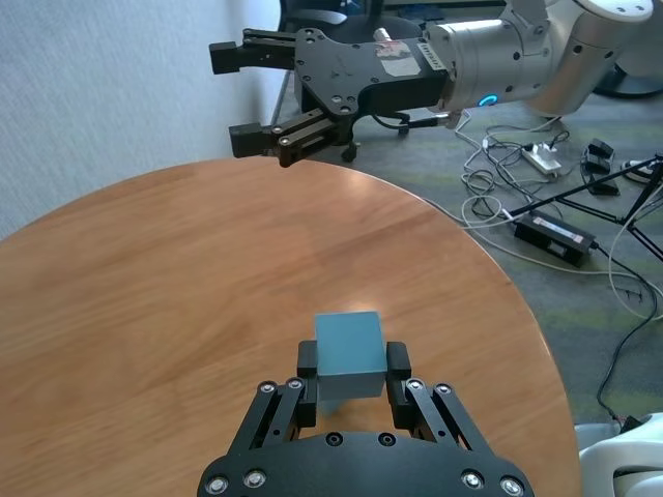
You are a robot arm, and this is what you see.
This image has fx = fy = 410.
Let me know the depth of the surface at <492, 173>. approx. 168 centimeters
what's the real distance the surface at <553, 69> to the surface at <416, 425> approx. 27 centimeters
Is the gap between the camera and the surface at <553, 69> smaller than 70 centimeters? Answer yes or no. yes
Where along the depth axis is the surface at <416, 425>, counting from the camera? approx. 14 centimeters
